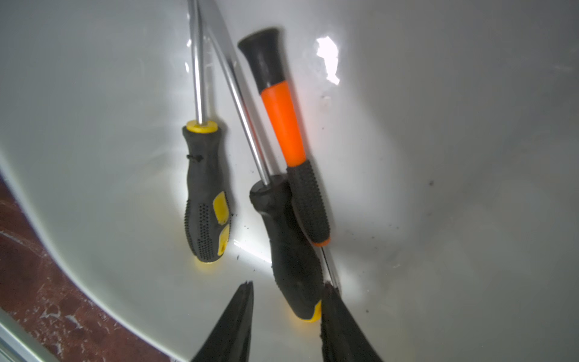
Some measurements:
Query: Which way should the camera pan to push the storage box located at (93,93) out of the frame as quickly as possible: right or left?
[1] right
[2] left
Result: 1
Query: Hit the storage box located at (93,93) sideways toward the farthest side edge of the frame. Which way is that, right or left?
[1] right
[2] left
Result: 1
